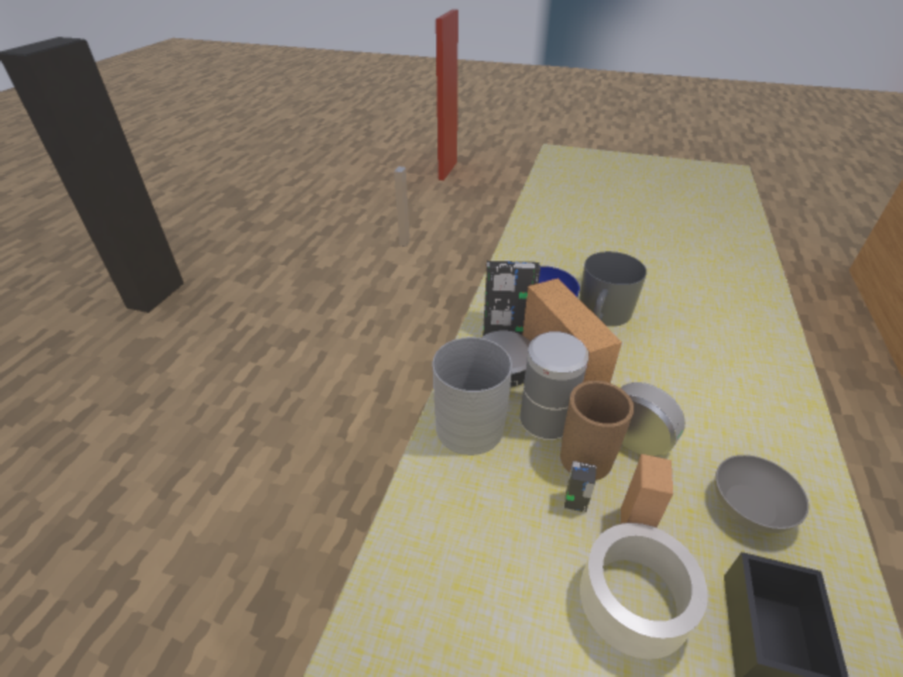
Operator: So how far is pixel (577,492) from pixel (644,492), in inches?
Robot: Around 3in
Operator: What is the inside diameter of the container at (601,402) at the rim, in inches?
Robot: Around 2in
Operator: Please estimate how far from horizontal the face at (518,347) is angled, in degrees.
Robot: Around 0 deg
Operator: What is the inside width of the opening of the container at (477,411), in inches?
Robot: Around 3in
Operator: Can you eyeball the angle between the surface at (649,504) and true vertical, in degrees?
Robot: Around 0 deg
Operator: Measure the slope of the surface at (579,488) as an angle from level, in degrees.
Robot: Around 90 deg
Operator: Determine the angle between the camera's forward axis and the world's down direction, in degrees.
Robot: Around 49 deg
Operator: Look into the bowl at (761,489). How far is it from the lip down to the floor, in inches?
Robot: Around 1in
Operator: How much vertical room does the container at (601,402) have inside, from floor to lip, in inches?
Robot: Around 4in
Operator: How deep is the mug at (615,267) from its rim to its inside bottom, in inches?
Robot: Around 3in
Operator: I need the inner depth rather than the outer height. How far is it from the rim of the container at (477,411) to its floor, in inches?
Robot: Around 4in
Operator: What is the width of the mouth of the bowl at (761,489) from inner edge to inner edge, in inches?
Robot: Around 3in
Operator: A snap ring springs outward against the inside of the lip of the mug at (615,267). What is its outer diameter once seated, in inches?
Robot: Around 3in
